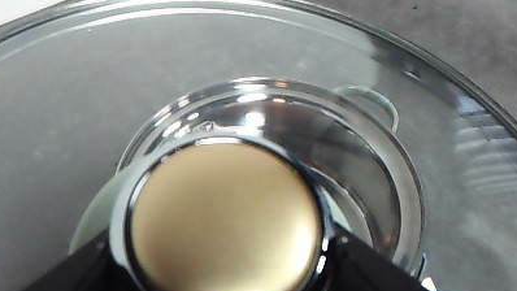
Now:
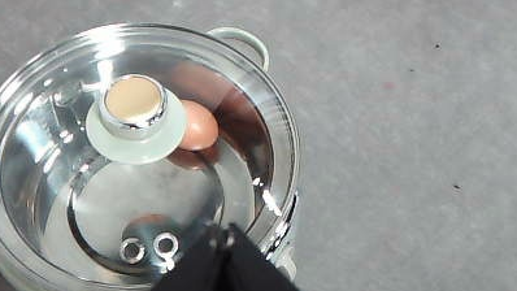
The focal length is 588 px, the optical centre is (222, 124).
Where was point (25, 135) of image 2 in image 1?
hidden
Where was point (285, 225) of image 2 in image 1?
hidden
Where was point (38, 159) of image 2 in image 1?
hidden
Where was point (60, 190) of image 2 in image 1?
hidden
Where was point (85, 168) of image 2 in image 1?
hidden
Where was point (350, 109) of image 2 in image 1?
[474, 183]
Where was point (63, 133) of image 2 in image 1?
hidden
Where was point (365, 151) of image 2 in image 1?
[490, 227]
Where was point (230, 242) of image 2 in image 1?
on the gripper
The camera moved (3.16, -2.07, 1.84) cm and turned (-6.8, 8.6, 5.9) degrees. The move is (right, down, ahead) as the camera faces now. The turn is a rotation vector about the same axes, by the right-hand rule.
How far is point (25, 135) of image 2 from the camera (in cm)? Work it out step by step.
Same point in image 1: hidden, so can't triangulate
Depth ≈ 47.2 cm
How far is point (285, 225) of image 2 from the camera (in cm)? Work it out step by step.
Same point in image 1: hidden, so can't triangulate
Depth ≈ 42.3 cm
